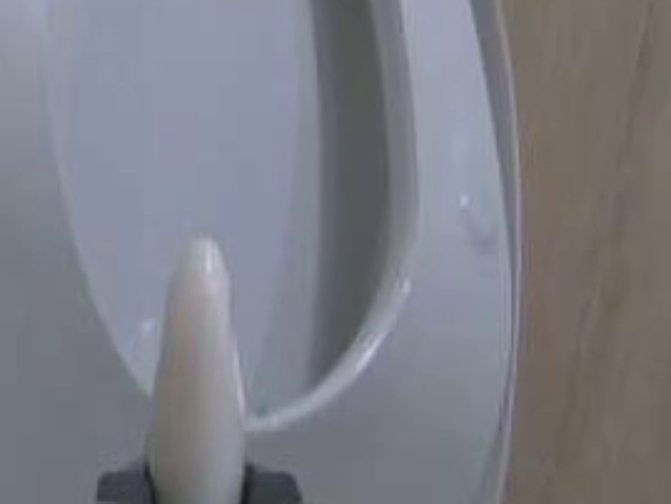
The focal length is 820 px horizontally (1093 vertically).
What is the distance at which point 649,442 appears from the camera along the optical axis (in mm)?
713

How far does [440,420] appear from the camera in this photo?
407 millimetres

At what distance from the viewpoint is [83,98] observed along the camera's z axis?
0.338 m

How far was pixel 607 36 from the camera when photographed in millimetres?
844

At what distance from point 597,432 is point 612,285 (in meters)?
0.099

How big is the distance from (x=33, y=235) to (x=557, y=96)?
69.2cm

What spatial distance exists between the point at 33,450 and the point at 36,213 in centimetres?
6.0

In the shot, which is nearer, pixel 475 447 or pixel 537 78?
pixel 475 447

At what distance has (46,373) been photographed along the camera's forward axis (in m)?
0.258

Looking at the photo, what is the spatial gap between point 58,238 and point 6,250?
0.060 ft

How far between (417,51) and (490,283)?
96mm

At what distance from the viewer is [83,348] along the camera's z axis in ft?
0.875

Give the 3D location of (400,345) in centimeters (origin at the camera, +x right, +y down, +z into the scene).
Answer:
(2.6, 3.2, 38.7)

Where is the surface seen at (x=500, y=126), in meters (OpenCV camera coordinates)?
(0.087, -0.053, 0.478)

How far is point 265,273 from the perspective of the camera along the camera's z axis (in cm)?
42.5

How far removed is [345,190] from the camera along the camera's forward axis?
17.46 inches

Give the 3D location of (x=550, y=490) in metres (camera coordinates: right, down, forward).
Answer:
(0.176, 0.153, 0.749)

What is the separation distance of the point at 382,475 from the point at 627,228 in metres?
0.466

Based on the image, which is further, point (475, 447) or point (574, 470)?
point (574, 470)

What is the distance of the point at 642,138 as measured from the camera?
0.793 meters
